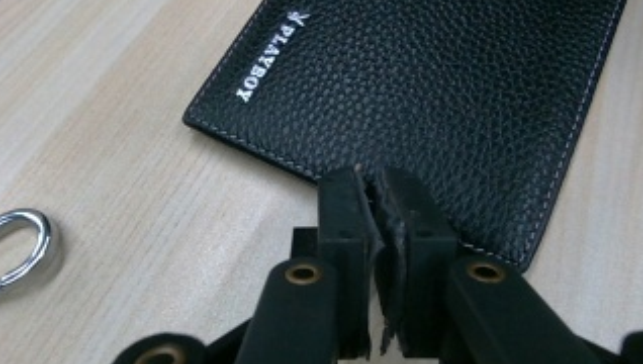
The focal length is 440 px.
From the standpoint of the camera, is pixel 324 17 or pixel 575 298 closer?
pixel 575 298

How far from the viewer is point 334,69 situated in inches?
4.89

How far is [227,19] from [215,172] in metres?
0.058

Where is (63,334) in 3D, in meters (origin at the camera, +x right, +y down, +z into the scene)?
(-0.063, 0.037, 0.108)

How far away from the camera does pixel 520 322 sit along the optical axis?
5.5cm

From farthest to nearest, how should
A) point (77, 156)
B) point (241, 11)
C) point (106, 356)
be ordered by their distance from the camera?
point (241, 11), point (77, 156), point (106, 356)

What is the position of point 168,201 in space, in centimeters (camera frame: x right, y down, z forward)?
(-4.2, 0.5, 12.1)

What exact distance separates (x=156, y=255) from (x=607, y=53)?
139 mm

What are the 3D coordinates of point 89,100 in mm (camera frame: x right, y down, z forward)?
(-72, -25, 136)

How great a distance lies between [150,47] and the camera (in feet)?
0.471

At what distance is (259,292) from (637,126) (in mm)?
119

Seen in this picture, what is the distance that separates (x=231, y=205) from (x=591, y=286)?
95 millimetres

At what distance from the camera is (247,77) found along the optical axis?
12.4 centimetres

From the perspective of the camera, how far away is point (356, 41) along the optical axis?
127 mm

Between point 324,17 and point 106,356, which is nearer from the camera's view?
point 106,356

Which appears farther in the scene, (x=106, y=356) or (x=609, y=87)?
(x=609, y=87)

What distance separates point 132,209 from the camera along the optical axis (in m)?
0.121

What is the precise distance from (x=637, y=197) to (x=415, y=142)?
0.220ft

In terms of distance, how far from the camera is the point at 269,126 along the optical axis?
0.392ft

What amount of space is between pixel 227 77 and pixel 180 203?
3.8 cm

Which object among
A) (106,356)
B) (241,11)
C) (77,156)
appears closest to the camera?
(106,356)

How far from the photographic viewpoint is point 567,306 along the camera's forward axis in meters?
0.107

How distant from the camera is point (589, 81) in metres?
0.121
